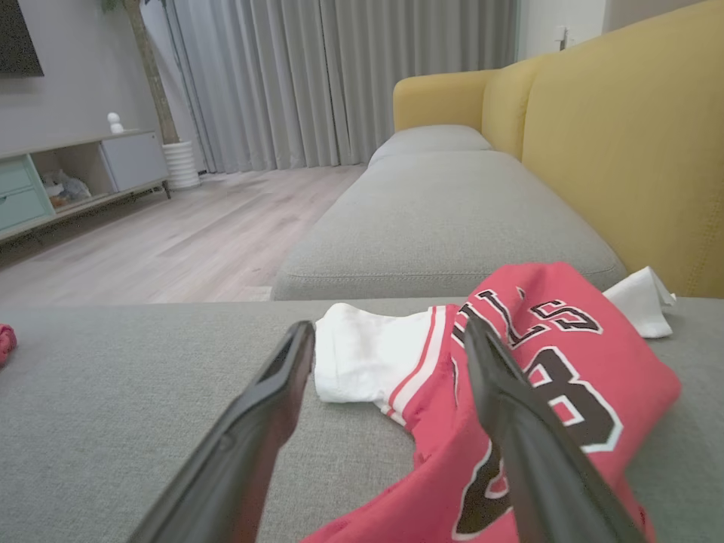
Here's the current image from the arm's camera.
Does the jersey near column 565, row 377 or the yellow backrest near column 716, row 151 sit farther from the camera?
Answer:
the yellow backrest
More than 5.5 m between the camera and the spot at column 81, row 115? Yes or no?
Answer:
no
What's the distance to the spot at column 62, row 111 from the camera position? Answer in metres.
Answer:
2.46 m
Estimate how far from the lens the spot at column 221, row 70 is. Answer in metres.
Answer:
3.51 m
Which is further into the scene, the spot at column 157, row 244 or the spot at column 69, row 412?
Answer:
the spot at column 157, row 244
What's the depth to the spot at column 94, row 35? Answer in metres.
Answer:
2.71 m
